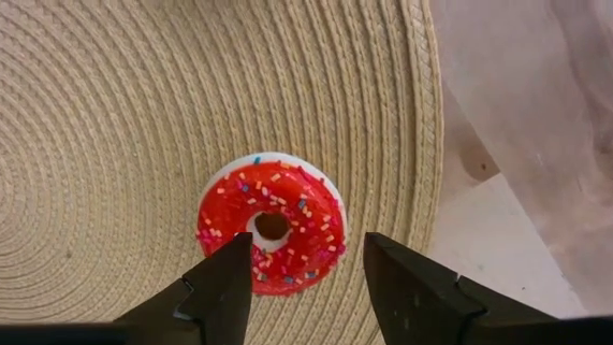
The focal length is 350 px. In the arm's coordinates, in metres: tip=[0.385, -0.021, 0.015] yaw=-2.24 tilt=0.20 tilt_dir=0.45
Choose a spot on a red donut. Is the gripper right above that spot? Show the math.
Red donut: pixel (271, 223)
Going straight down, the gripper lands at: (316, 251)
Offset right in the picture ≈ -0.016 m
Offset up in the picture ≈ 0.007 m
Picture right, in the arm's axes = (cos(yaw), sin(yaw)) = (cos(-2.24), sin(-2.24)) = (-0.620, -0.784)
Picture up, in the arm's axes = (-sin(yaw), cos(yaw)) = (0.784, -0.620)
Move = offset right · picture right + offset up · picture up = -0.016 · (-0.620, -0.784) + 0.007 · (0.784, -0.620) = (0.015, 0.008) m
Target = tip + move = (0.385, -0.021) + (0.015, 0.008) = (0.400, -0.013) m
Distance to move = √(0.015² + 0.008²) = 0.017 m
Lined up (within 0.02 m)? 0.017 < 0.02, so yes
